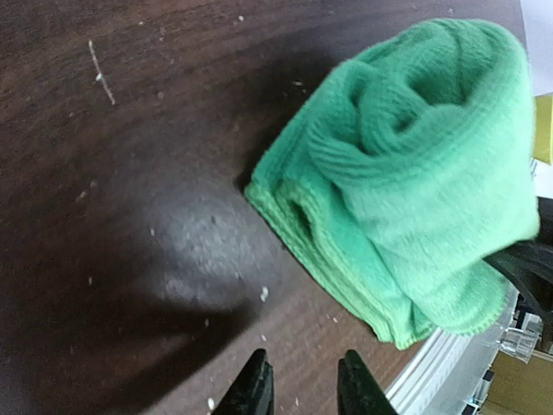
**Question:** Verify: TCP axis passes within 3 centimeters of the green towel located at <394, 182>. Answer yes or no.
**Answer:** No.

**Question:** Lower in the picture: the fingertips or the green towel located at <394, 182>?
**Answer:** The fingertips.

